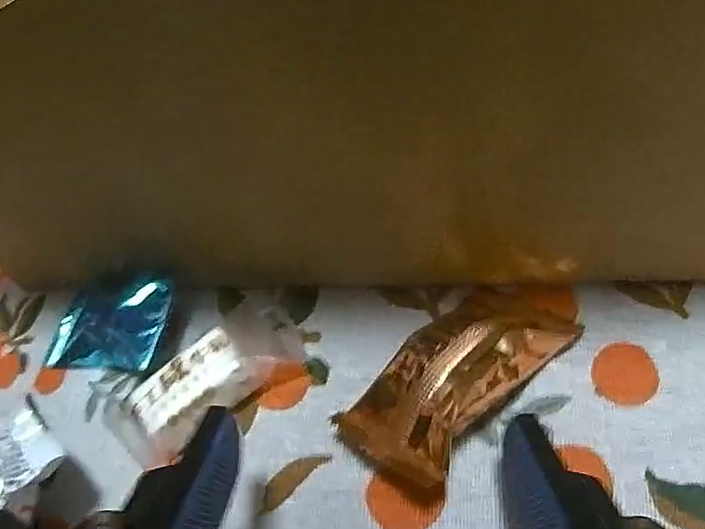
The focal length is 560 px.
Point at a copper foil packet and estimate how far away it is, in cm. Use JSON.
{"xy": [463, 364], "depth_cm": 13.4}
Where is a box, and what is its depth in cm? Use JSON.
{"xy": [522, 31], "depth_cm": 9.5}
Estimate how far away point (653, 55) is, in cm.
9.3
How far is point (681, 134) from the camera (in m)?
0.106
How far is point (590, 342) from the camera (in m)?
0.147
